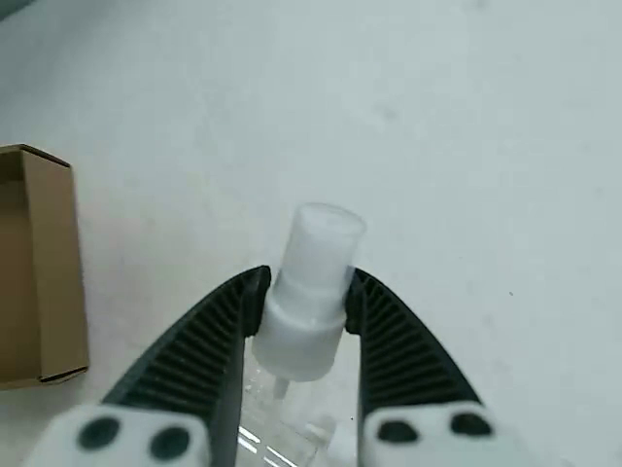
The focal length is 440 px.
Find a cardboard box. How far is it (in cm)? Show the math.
Position in the image: (39, 264)
Edge pixels: (44, 153), (44, 382)
Span in the image = 382 - 153 = 229 px
Real span: about 15.6 cm
Depth = focal length * real span / span in the image = 440 * 15.6 / 229 = 30.0 cm
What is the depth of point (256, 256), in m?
0.313
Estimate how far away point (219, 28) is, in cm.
33.9
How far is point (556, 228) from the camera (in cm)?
30.3
